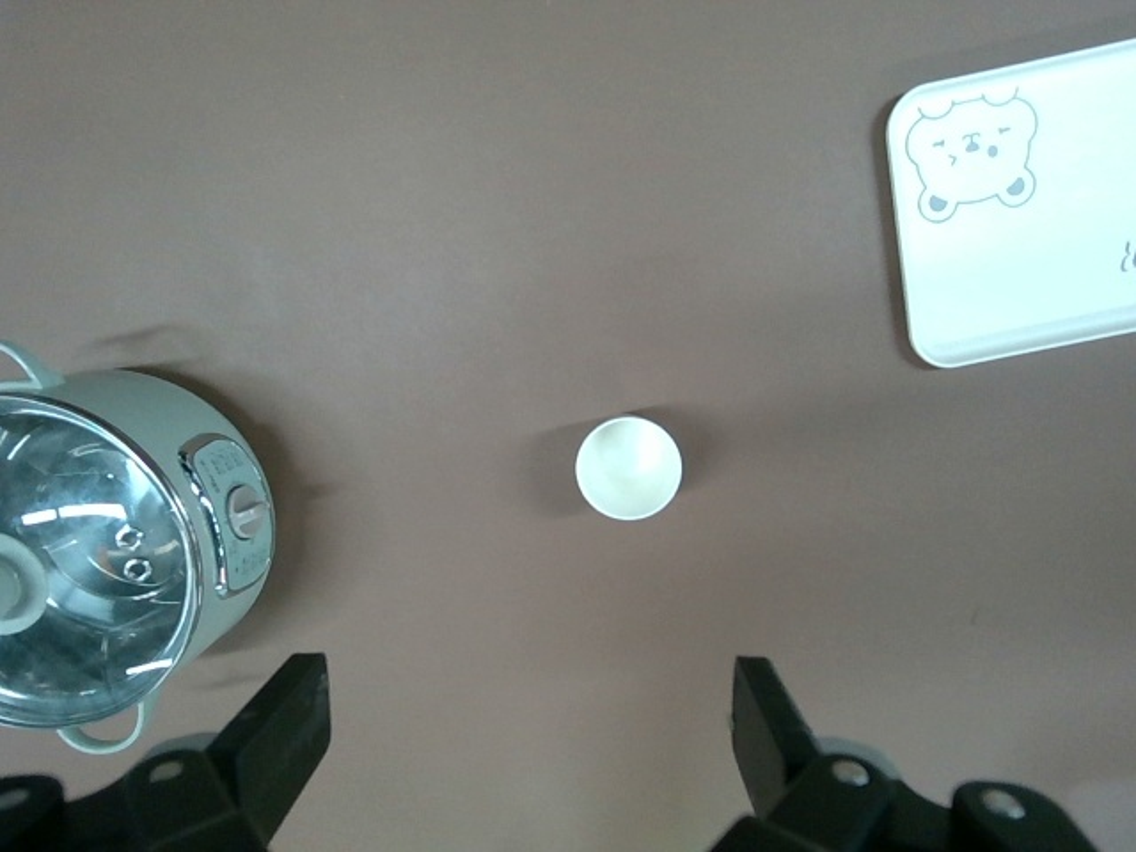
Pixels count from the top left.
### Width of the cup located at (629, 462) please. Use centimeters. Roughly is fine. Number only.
8

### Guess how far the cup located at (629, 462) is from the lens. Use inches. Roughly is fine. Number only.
21

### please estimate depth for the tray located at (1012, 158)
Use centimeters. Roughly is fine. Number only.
54

